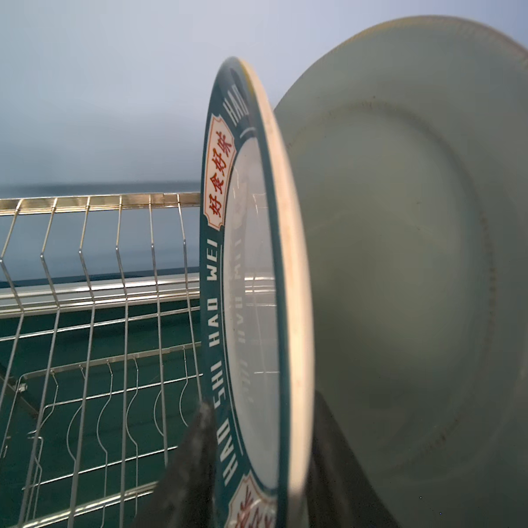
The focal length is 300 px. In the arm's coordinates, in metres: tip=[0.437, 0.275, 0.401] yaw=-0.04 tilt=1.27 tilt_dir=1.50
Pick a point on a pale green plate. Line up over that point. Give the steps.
Pale green plate: pixel (445, 273)
Where the gripper would land: (251, 416)
Offset right in the image ≈ 0.060 m
Offset up in the image ≈ 0.031 m
Image right, in the arm's axes = (cos(yaw), sin(yaw)) = (cos(-0.04), sin(-0.04)) = (0.999, -0.040)
Image up, in the arm's axes = (-sin(yaw), cos(yaw)) = (0.040, 0.999)
Move = offset right × image right + offset up × image up = 0.060 × (0.999, -0.040) + 0.031 × (0.040, 0.999) = (0.061, 0.029) m
New position = tip + move = (0.437, 0.275) + (0.061, 0.029) = (0.498, 0.304) m
Distance to move = √(0.061² + 0.029²) = 0.068 m
Lined up before the move (within 0.02 m)? 0.068 ≥ 0.02, so no
